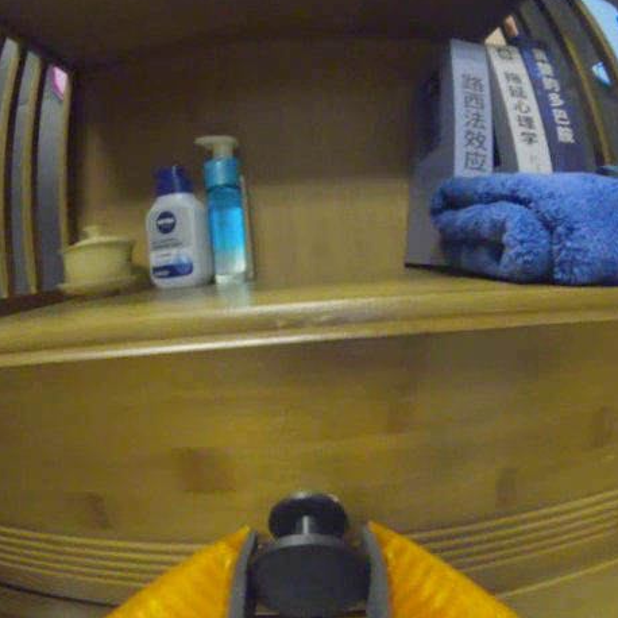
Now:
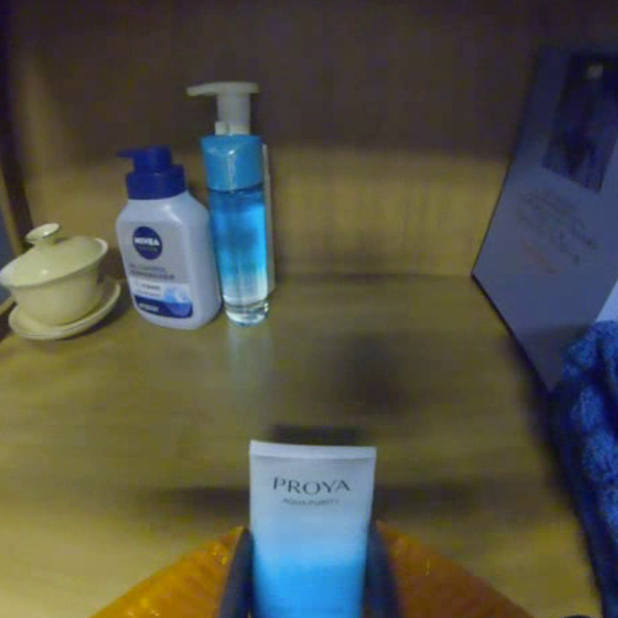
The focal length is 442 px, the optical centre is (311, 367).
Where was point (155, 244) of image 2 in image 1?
[171, 222]
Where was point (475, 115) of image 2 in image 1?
[378, 150]
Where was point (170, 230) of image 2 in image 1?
[182, 211]
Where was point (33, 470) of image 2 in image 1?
[62, 311]
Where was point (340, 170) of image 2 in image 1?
[295, 197]
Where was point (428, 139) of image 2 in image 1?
[350, 170]
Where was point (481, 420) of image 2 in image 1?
[394, 278]
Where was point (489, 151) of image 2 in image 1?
[394, 172]
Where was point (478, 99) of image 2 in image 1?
[378, 139]
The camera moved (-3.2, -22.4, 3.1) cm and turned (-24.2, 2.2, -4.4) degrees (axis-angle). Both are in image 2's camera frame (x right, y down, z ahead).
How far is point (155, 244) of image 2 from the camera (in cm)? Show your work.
Same point in image 1: (171, 222)
Lens distortion: too large to triangulate
Depth ≈ 24.6 cm
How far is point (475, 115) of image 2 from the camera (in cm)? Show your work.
Same point in image 1: (378, 150)
Lens distortion: too large to triangulate
Depth ≈ 26.6 cm
